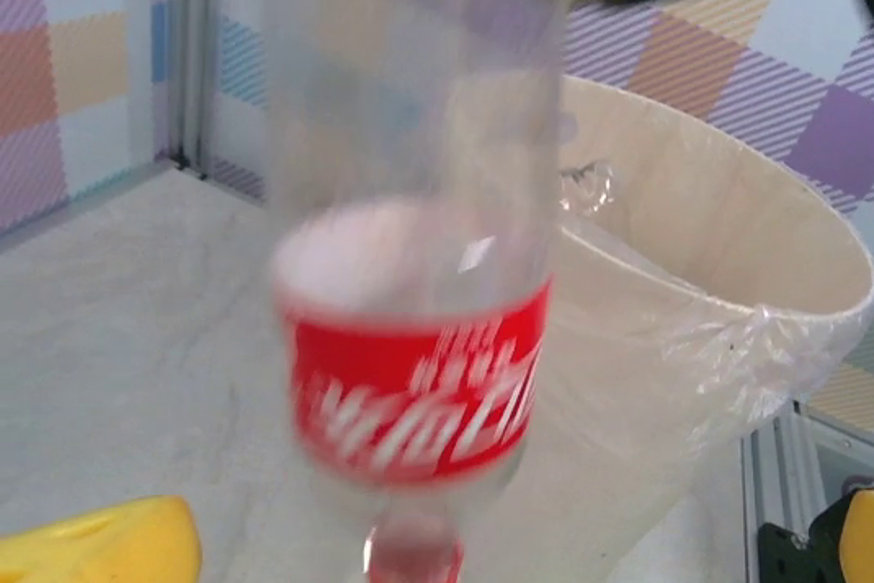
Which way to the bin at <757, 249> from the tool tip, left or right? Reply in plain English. Hmm, right.
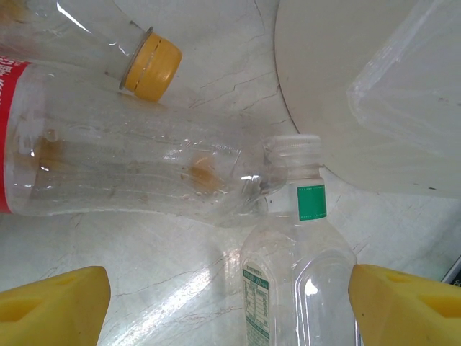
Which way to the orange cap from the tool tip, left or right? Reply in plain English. Hmm, left.
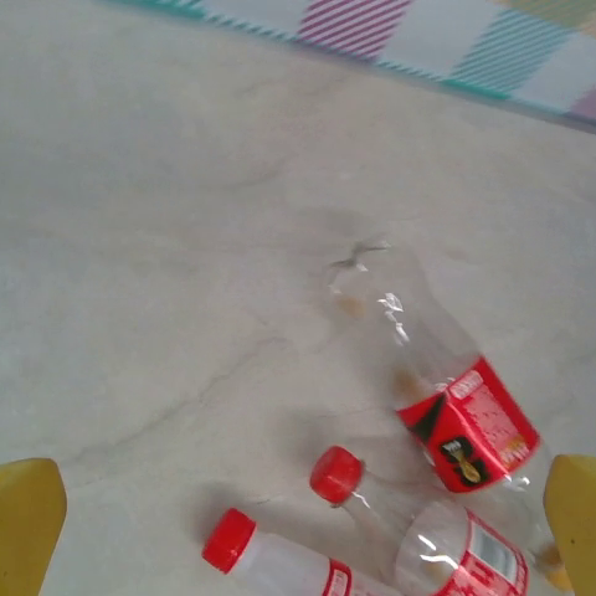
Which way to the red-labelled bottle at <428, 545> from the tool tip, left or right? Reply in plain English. Hmm, right.
